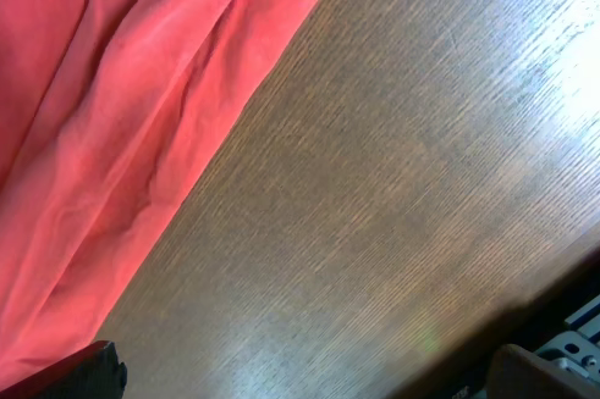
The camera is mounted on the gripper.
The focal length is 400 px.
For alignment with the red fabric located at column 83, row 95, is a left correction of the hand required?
Yes.
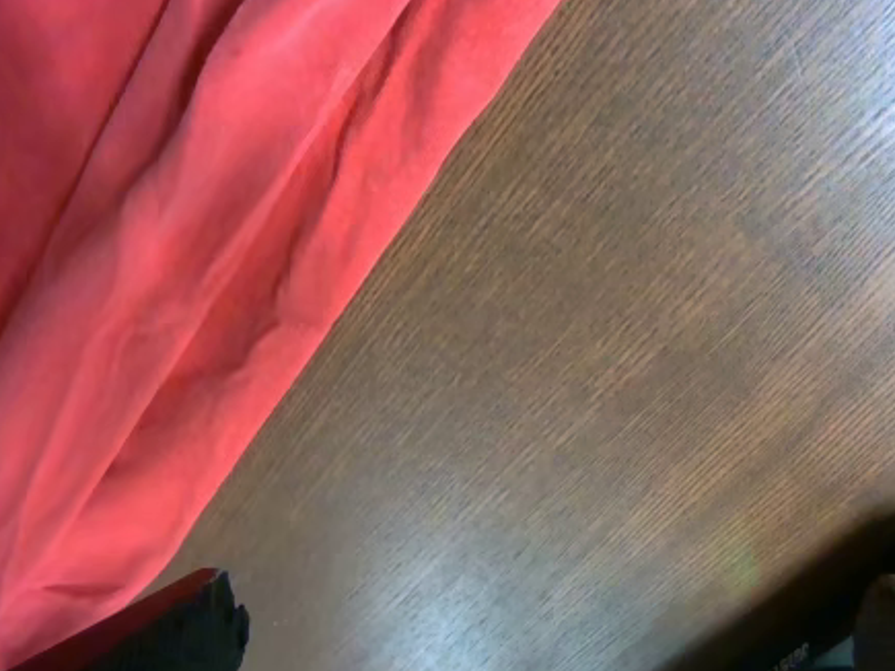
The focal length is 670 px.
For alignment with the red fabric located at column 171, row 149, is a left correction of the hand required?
Yes.
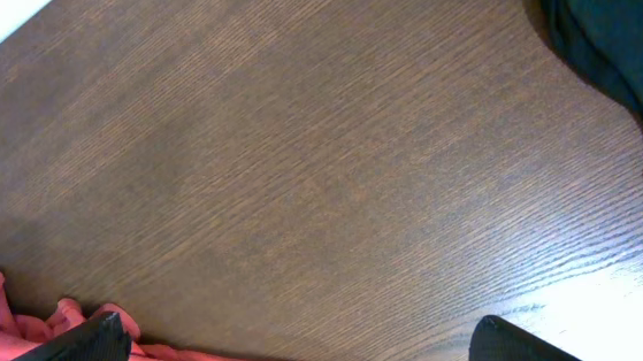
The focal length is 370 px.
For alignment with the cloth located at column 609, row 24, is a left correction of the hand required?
No.
